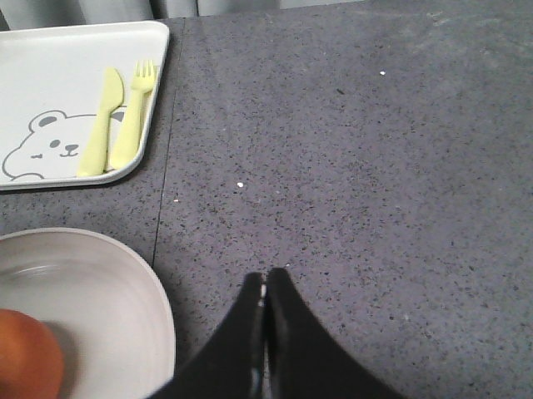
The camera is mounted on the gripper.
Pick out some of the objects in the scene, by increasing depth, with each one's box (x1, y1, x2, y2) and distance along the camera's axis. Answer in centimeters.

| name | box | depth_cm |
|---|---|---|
| orange round fruit | [0, 309, 64, 399] | 21.1 |
| beige round plate | [0, 228, 175, 399] | 26.8 |
| yellow plastic knife | [77, 67, 124, 177] | 35.7 |
| yellow plastic fork | [109, 61, 156, 170] | 36.3 |
| white tray | [0, 21, 169, 190] | 45.6 |

